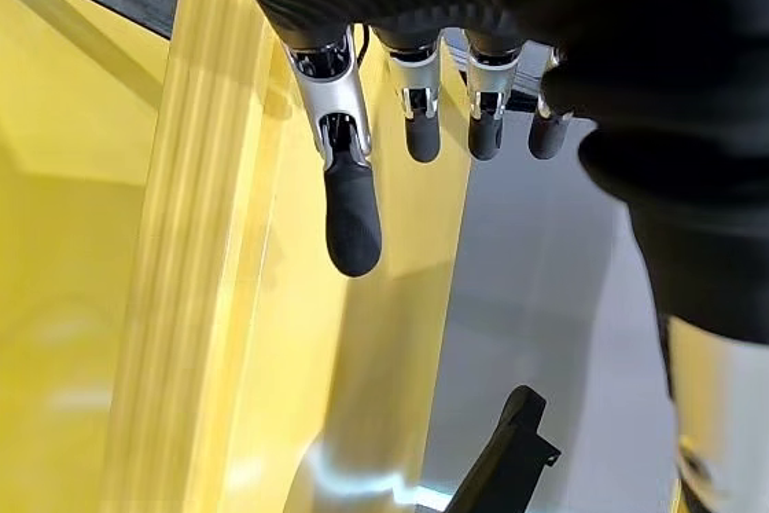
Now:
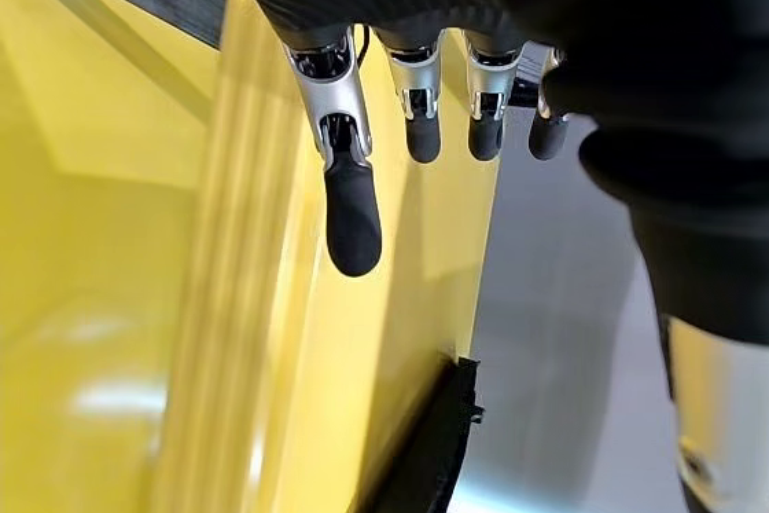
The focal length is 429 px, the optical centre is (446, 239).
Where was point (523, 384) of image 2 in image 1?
[503, 380]
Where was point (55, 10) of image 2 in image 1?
[18, 9]
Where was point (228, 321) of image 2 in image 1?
[180, 311]
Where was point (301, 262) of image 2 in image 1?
[253, 251]
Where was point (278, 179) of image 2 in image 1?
[228, 170]
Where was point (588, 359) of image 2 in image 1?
[566, 354]
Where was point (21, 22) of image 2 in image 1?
out of view
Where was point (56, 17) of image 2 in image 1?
[20, 16]
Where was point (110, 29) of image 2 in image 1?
[75, 28]
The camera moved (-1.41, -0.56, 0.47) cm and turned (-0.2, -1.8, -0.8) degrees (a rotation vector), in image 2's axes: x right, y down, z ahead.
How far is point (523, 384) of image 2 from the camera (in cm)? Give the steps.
Same point in image 1: (503, 380)
Lens distortion: small
Without the rotation = (503, 380) rotated by (0.2, 1.8, 0.8) degrees = (515, 380)
Shift in x = 515 - 523 = -8 px, too small to triangulate
Estimated depth ≈ 80.7 cm
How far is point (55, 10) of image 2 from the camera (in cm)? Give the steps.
Same point in image 1: (18, 9)
Lens distortion: small
Without the rotation = (18, 9) rotated by (0.2, 1.8, 0.8) degrees = (46, 8)
Shift in x = 46 - 55 = -9 px, too small to triangulate
Estimated depth ≈ 37.6 cm
